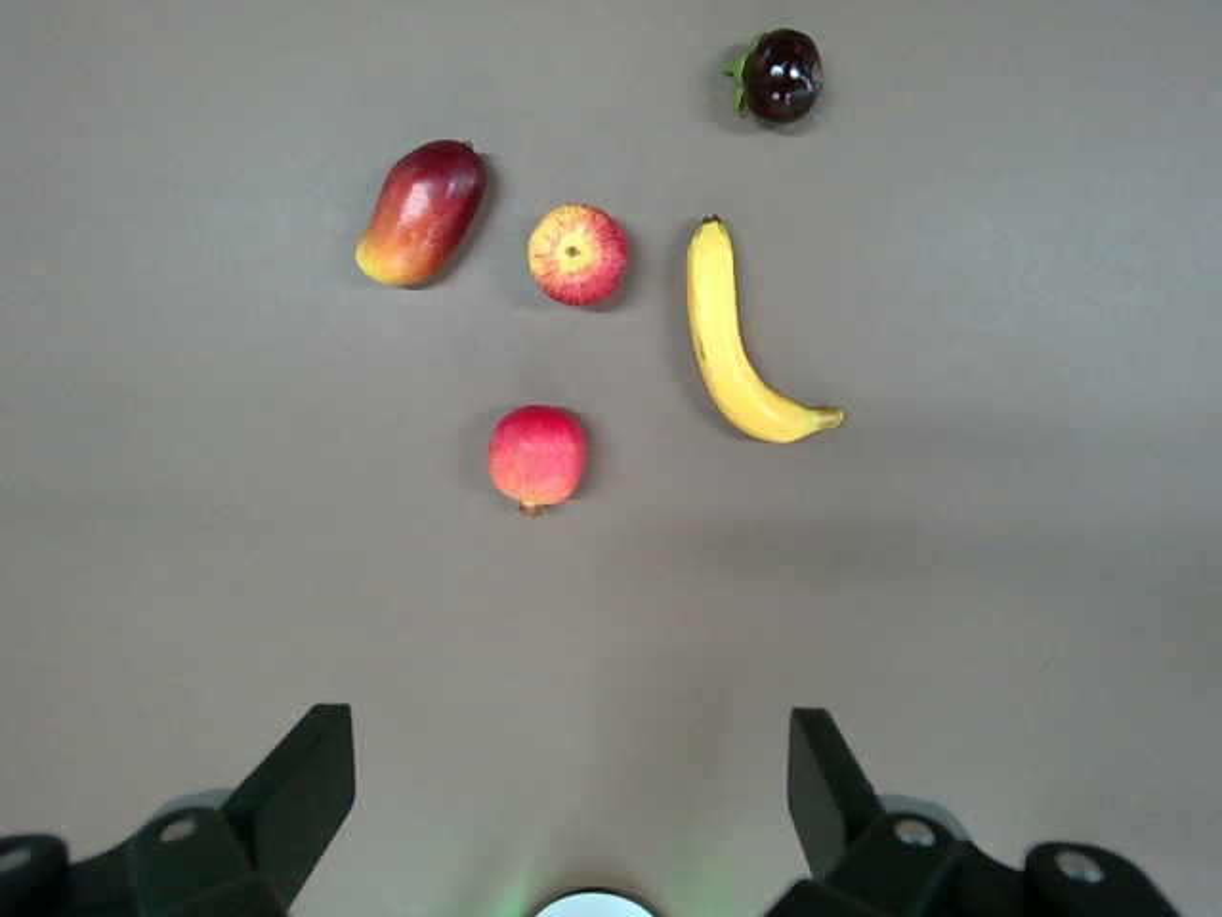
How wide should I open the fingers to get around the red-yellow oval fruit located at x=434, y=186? Approximately 2.5 inches.
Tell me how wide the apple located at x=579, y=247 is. Approximately 2.8 inches.
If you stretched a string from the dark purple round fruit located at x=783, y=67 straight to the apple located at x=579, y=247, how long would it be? Approximately 7.4 inches.
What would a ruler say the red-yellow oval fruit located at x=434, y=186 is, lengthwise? Approximately 4.5 inches.
